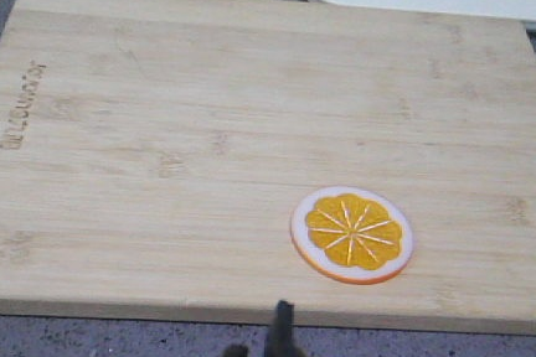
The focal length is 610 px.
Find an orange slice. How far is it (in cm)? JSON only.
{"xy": [349, 231], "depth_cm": 28.7}
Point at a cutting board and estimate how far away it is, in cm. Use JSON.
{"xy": [148, 136], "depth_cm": 32.0}
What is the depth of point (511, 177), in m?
0.325
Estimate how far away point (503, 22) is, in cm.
41.7
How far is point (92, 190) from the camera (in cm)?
29.4
